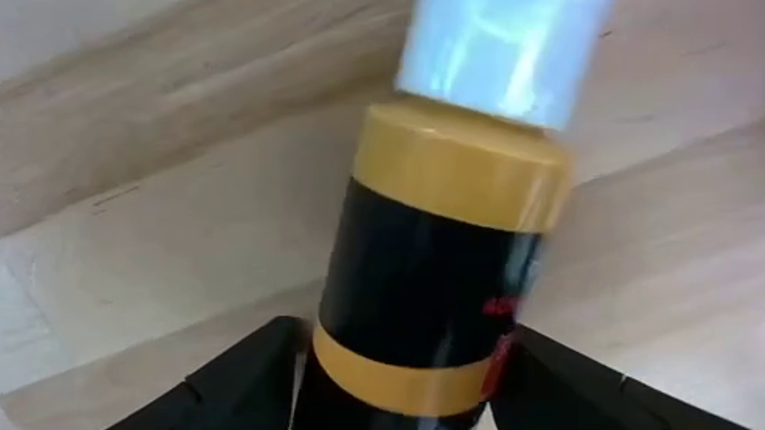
Q1. For alignment with the mustard bottle at pixel column 424, row 304, how should the TCP move across and up or down in its own frame in centimeters? Round it. Format: JSON Use signs: + is right and down.
A1. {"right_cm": 0, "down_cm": -2}

